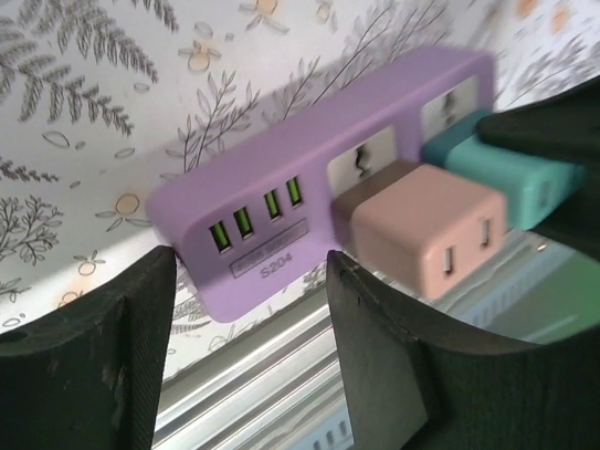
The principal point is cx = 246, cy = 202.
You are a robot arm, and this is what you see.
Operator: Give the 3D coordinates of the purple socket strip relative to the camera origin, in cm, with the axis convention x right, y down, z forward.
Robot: [0.6, 1.2, 15.2]
